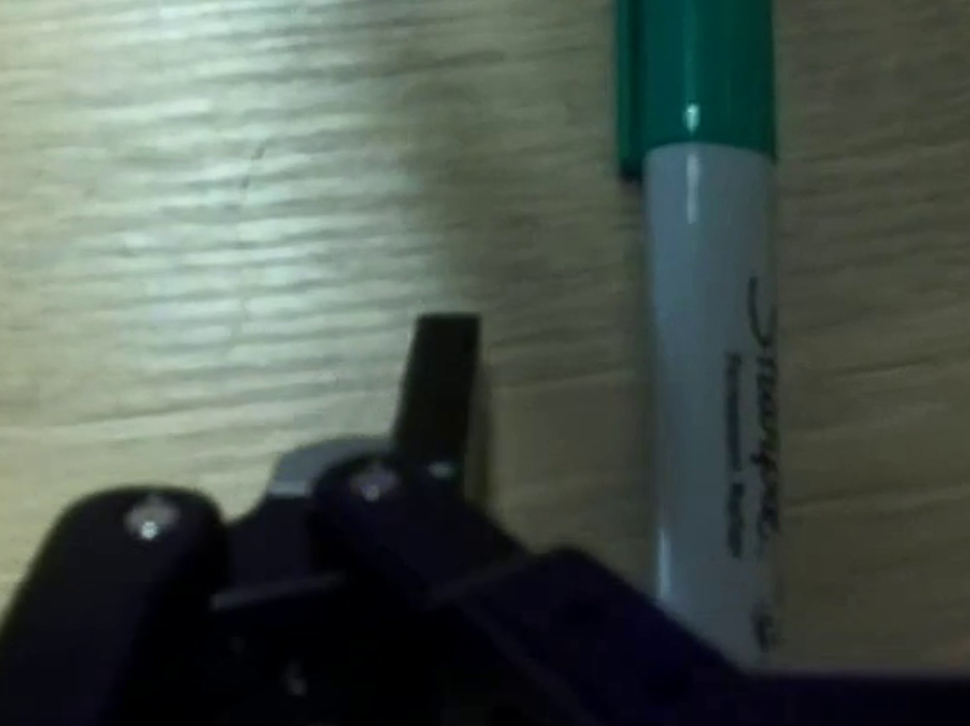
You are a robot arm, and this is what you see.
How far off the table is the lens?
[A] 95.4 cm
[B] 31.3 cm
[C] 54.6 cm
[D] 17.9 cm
D
